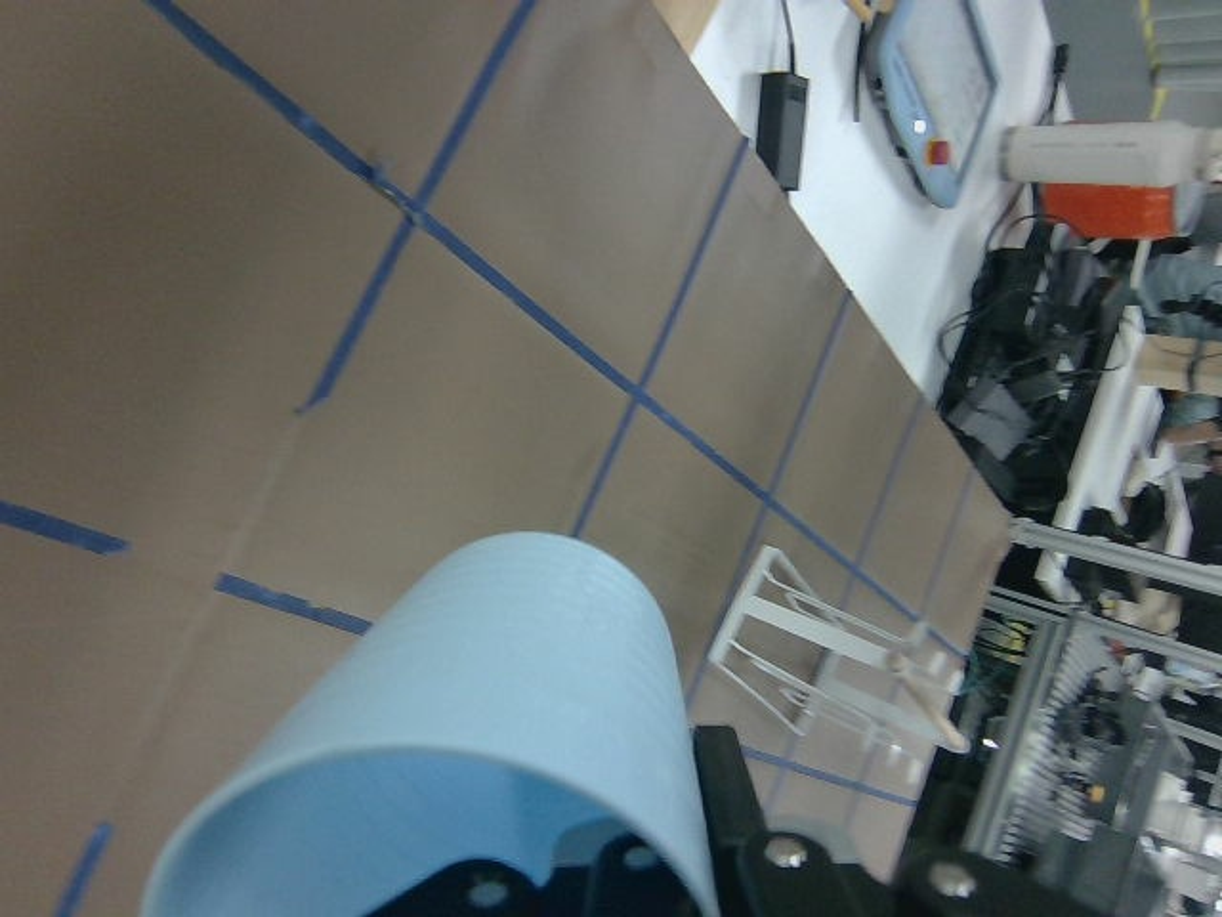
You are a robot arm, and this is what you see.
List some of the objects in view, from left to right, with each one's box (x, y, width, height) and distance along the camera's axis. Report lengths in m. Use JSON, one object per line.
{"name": "black power adapter", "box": [756, 71, 52, 120], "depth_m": 0.826}
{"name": "white plastic bottle", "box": [1001, 120, 221, 67], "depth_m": 1.174}
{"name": "orange box", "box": [1043, 183, 137, 56], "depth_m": 1.349}

